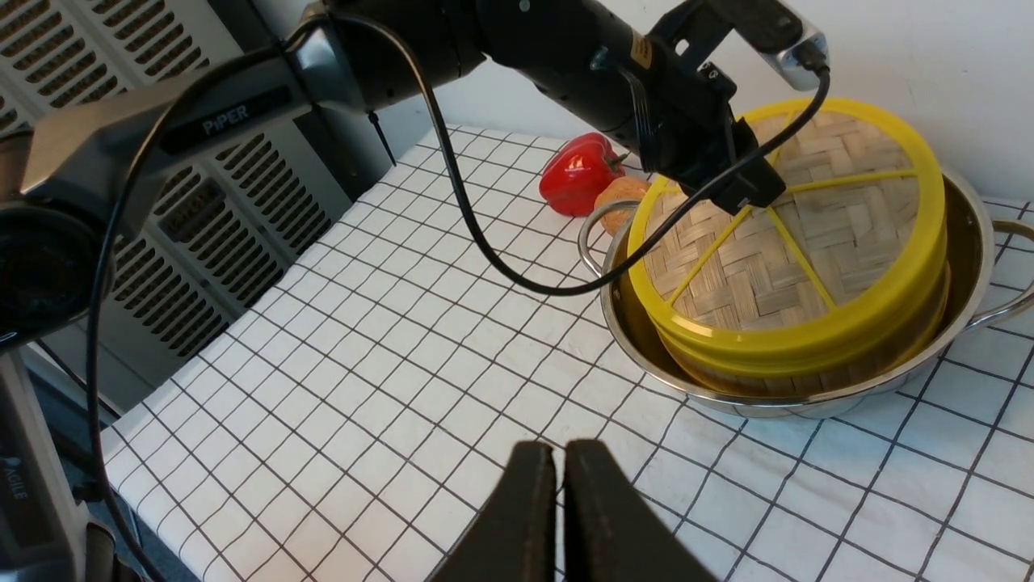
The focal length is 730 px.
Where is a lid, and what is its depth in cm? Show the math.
Position in the image: (759, 269)
Edge pixels: (697, 337), (930, 152)
Size in the image = √((930 − 697)² + (337 − 152)²) = 298 px
Actual size ≈ 20.5 cm
Depth = focal length × actual size ÷ size in the image = 730 × 20.5 ÷ 298 = 50.2 cm
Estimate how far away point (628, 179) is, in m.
0.721
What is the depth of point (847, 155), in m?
0.536
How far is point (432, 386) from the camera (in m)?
0.718
